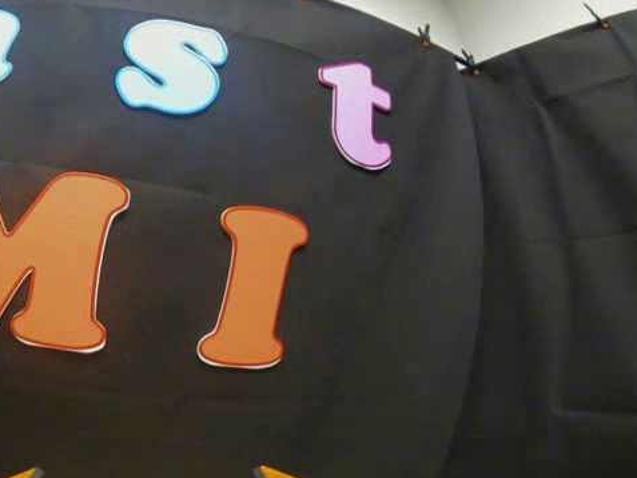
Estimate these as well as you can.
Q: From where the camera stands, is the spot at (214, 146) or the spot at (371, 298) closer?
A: spot at (214, 146)
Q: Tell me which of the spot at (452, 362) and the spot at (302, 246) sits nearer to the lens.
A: spot at (302, 246)
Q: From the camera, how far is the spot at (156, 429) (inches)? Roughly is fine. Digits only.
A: 24
